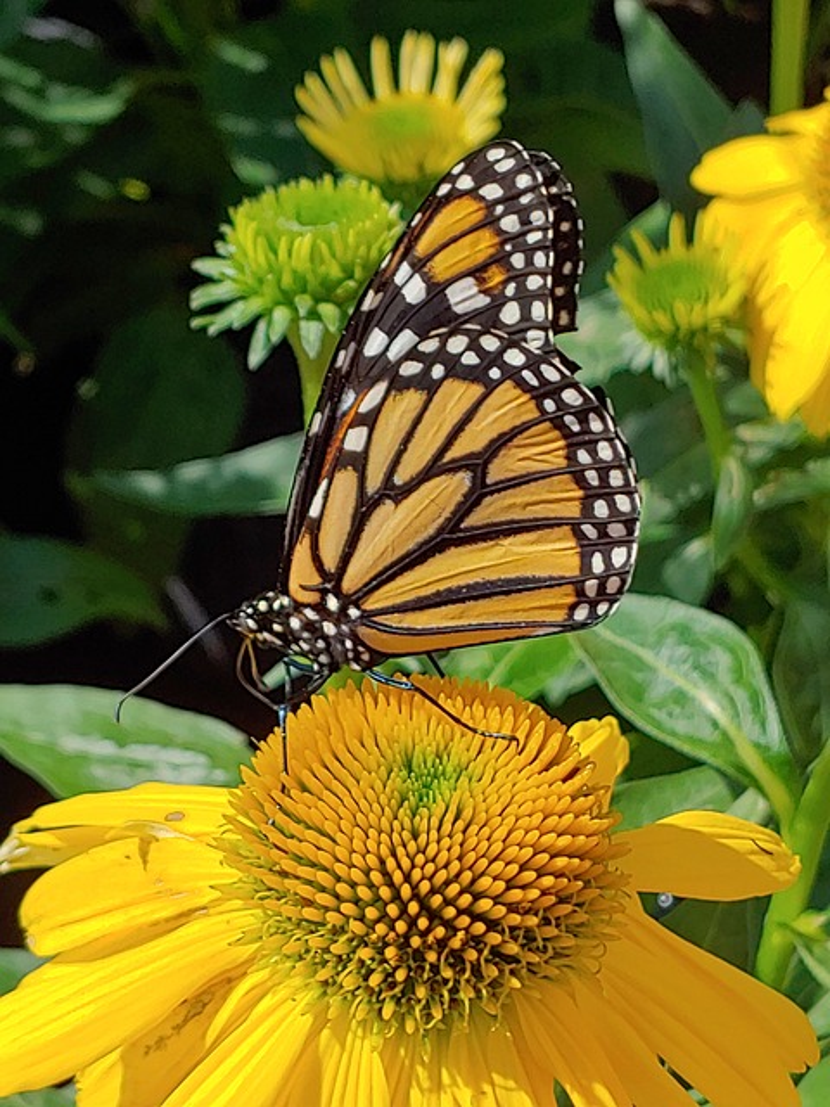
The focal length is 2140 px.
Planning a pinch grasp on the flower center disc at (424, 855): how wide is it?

1.4 inches.

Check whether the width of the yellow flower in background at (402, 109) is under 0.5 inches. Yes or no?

No.

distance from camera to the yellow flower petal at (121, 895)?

8.2 inches.

